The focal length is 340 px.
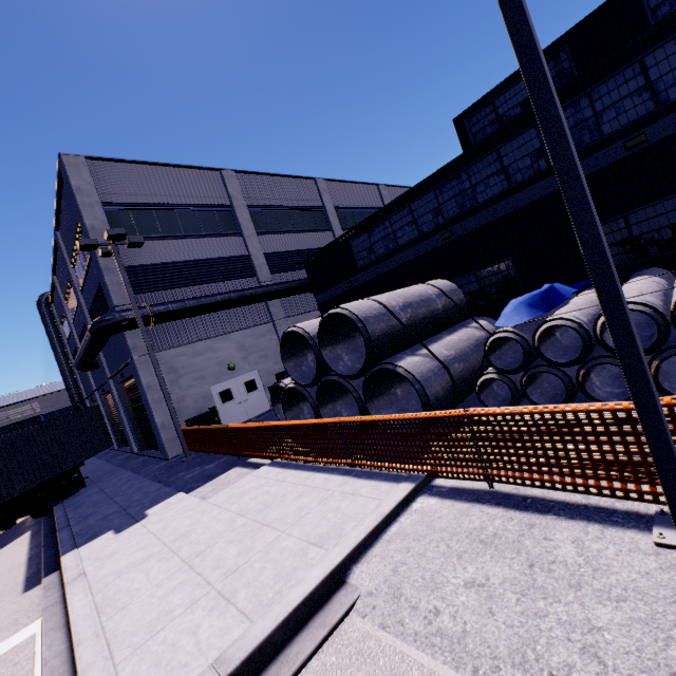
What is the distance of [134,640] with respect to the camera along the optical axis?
4355mm

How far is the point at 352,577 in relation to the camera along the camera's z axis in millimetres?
4395

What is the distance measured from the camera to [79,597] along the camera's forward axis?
5867 millimetres

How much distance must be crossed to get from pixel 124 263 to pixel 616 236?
787 inches

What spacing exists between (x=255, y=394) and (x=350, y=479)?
542 inches

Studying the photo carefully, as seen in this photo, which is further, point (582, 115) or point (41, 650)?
point (582, 115)

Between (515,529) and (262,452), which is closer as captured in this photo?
(515,529)

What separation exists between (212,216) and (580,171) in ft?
67.7

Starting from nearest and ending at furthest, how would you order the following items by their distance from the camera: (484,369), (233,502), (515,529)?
(515,529) < (233,502) < (484,369)

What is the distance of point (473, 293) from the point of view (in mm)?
13773

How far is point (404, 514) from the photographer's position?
5.29 meters

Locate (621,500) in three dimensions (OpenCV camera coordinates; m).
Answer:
(3.42, 1.95, 4.07)

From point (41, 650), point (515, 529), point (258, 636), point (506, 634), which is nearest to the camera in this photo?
point (506, 634)

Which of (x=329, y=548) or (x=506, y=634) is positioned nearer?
(x=506, y=634)

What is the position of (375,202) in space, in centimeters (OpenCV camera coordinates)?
(348, -1259, 3136)

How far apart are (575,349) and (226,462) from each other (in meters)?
11.1

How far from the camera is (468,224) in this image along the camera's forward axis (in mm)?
13102

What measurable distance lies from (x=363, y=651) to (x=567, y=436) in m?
4.35

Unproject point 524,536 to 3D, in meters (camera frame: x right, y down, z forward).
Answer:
(2.23, 2.37, 4.04)

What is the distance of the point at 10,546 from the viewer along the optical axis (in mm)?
11367

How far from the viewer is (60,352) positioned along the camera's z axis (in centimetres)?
3222

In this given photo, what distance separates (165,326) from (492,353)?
15481mm

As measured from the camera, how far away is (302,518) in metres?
5.98
